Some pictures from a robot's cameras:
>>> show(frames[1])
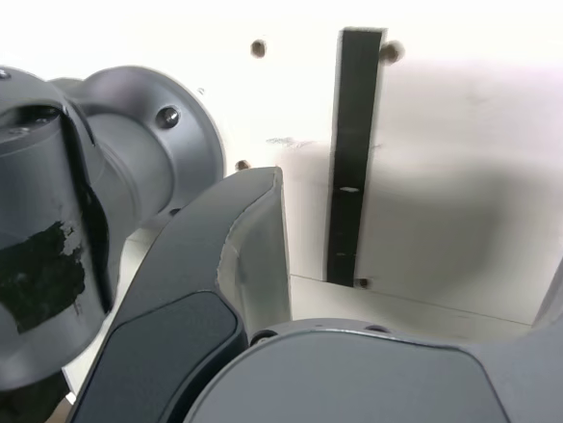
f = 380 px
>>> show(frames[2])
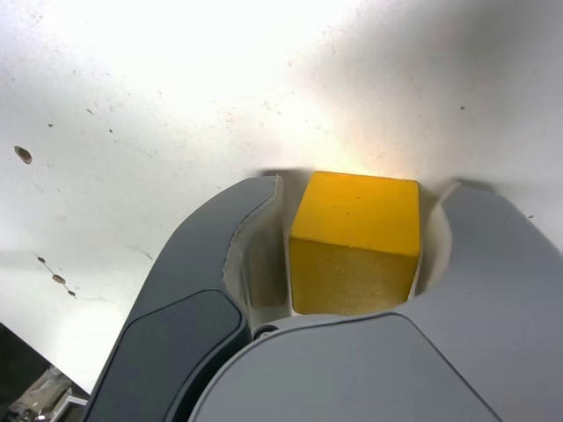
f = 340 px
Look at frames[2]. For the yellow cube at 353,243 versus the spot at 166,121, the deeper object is the spot at 166,121.
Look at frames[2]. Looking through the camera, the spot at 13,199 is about 8 inches away.
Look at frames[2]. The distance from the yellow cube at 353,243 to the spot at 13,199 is 8 inches.
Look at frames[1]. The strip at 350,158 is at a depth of 8 inches.
